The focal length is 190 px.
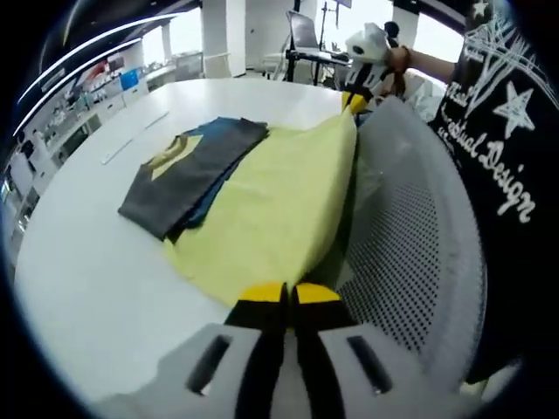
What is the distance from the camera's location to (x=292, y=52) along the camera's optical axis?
0.65 meters

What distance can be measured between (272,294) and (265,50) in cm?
555.8

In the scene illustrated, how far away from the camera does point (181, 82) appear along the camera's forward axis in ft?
2.73

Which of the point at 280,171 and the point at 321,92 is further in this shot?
the point at 321,92

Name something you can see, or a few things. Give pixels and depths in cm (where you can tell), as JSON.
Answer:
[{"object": "grey mesh chair", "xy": [410, 236]}, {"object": "folded dark garment", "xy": [188, 175], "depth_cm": 28.7}, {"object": "yellow garment", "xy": [274, 209], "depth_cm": 22.7}, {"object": "white table", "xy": [96, 271]}]

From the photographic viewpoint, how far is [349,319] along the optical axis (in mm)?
69

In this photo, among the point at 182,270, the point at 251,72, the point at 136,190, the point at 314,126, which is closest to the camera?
the point at 182,270

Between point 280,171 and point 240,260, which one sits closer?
point 240,260

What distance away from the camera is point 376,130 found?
0.24 meters

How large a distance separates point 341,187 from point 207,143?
30.5 cm

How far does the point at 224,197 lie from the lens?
260mm

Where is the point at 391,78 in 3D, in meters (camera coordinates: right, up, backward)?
(0.213, 0.260, -0.262)

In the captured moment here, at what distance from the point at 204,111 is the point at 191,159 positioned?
0.27 metres

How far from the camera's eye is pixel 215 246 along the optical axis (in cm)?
21.2

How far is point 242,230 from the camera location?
22.5 cm

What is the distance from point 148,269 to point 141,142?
39.9 centimetres

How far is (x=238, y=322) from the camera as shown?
0.07 m

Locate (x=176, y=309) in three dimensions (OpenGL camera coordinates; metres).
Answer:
(-0.127, -0.120, -0.161)
